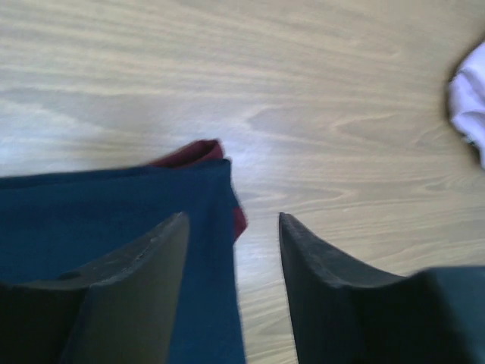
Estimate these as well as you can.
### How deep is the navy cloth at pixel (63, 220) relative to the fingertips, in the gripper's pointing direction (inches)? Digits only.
1.5

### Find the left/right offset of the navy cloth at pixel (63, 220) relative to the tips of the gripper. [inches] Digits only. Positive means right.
-5.1

